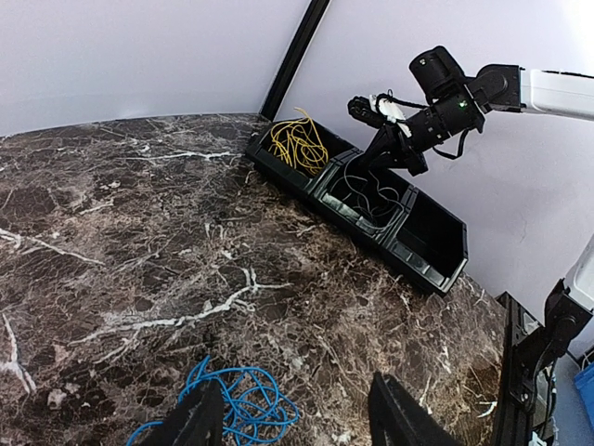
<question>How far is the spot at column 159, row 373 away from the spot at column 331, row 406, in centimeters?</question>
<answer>Around 14.7 cm.</answer>
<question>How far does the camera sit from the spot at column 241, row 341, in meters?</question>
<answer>It's 0.264 m away.</answer>
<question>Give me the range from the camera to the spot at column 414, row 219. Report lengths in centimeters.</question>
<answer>Close to 55.4 cm.</answer>
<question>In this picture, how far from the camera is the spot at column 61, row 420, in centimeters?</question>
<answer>The spot at column 61, row 420 sits about 14.6 cm away.</answer>
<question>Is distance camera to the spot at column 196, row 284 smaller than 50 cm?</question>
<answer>yes</answer>
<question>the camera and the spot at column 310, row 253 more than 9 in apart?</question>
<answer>yes</answer>
